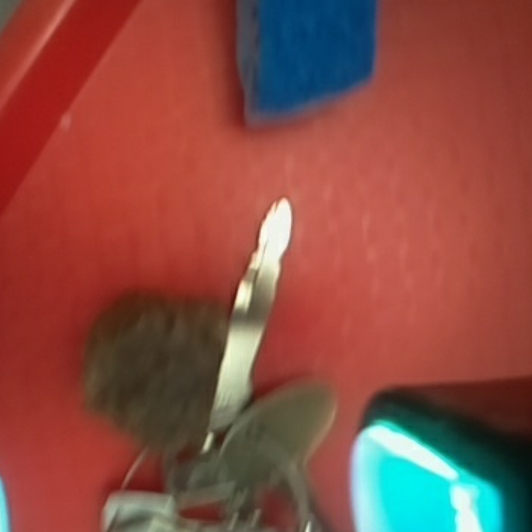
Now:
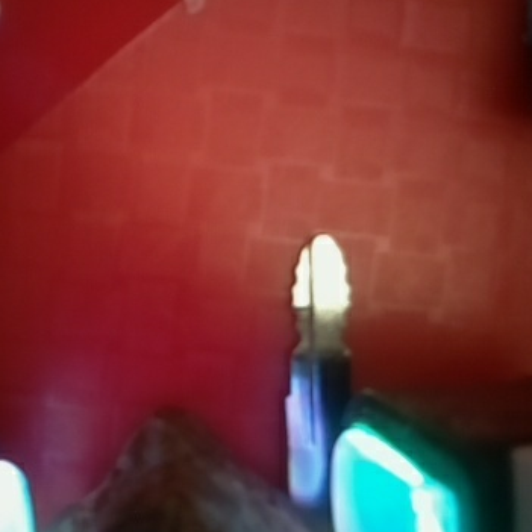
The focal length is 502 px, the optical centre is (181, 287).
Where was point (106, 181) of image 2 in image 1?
[49, 223]
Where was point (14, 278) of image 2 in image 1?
[19, 283]
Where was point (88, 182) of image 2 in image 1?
[41, 226]
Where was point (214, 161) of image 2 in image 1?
[98, 198]
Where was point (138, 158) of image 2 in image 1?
[61, 207]
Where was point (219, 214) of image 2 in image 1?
[108, 223]
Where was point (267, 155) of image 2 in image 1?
[123, 187]
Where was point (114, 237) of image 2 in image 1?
[61, 249]
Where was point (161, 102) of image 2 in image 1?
[63, 177]
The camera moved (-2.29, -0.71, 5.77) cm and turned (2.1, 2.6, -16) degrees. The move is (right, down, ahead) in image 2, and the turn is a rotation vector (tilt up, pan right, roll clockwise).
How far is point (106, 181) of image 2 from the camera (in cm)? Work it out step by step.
In image 1: (49, 223)
Lens distortion: small
With the camera's turn undone = (49, 223) rotated by (-2.1, -2.6, 16) degrees = (46, 203)
Parallax in x = 46 − 106 = -60 px
Pixels from centre = 46 − 181 = -135 px
Depth = (focal length × move right − pixels from centre × move ahead) ÷ parallax = (502 × (-2.29) − (-135) × 5.77) ÷ (-60) = (-1149.58 − (-778.95)) ÷ (-60) = -370.63 ÷ (-60) = 6.2 cm
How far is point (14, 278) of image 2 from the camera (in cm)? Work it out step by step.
In image 1: (19, 283)
Lens distortion: small
With the camera's turn undone = (19, 283) rotated by (-2.1, -2.6, 16) degrees = (-1, 253)
Parallax in y = 253 − 278 = -25 px
Pixels from centre = 253 − 287 = -34 px
Depth = (focal length × move down − pixels from centre × move ahead) ÷ parallax = (502 × (-0.71) − (-34) × 5.77) ÷ (-25) = (-356.42 − (-196.18)) ÷ (-25) = -160.24 ÷ (-25) = 6.4 cm
